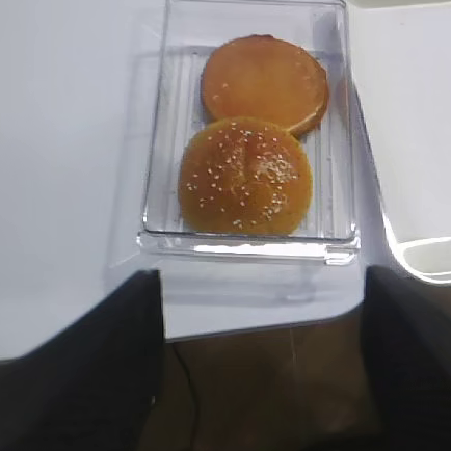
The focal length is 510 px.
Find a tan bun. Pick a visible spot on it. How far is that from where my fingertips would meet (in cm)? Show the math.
Where the fingertips would meet: pixel (262, 323), depth ≈ 12.1 cm
Tan bun: pixel (246, 173), depth ≈ 32.7 cm
Ahead = object depth - fingertip depth = 32.7 - 12.1 = 20.6 cm
Right of the fingertips ≈ -0.8 cm
Down from the fingertips ≈ -4.9 cm
Distance = √(ahead² + right² + down²) = √(20.6² + (-0.8)² + (-4.9)²) = 21.2 cm
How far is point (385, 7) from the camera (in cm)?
43.2
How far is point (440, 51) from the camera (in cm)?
41.7
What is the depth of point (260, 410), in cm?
106.5
